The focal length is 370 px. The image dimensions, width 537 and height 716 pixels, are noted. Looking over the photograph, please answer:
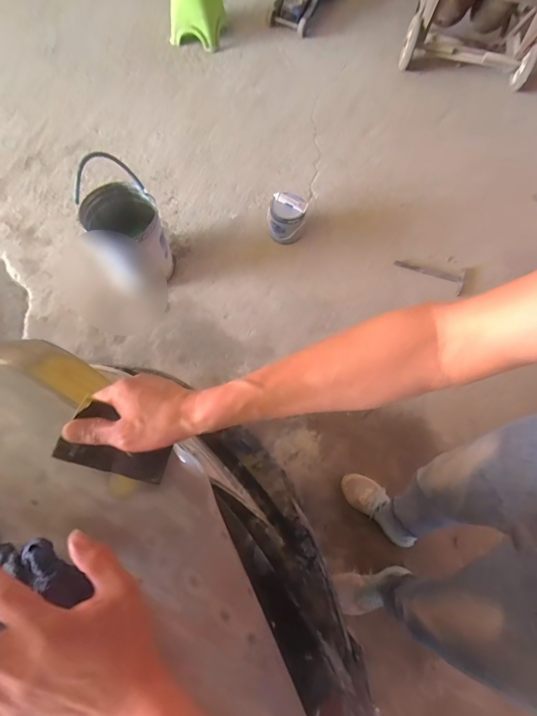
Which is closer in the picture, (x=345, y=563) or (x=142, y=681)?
(x=142, y=681)

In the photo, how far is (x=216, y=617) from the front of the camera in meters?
0.368

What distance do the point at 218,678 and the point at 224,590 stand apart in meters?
0.070

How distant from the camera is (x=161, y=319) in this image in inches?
63.79

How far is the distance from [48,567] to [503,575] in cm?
64.2

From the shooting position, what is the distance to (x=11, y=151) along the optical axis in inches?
76.07

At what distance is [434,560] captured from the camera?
1301mm

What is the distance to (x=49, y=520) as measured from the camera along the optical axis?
0.374 metres

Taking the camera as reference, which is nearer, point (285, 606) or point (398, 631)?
point (285, 606)

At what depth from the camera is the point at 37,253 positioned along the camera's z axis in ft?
5.688

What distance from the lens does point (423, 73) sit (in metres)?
2.236

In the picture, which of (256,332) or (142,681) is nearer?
(142,681)

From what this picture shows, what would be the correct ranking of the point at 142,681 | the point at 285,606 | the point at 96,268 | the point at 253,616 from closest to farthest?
the point at 142,681 < the point at 253,616 < the point at 285,606 < the point at 96,268

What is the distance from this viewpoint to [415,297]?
173.9 cm

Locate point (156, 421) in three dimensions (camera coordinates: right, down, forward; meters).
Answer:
(-0.111, 0.062, 0.364)

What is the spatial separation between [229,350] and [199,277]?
0.367 meters

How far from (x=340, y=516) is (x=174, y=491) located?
1.099 metres

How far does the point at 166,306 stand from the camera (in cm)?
161.8

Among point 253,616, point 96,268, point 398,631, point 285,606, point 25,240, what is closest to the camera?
point 253,616

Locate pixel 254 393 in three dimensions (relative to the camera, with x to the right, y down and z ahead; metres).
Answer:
(-0.014, 0.035, 0.366)

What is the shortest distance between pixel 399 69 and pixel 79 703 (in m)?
2.951

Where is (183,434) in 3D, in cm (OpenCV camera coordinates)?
(-8.6, 7.6, 37.1)

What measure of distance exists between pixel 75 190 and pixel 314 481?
174.1 cm
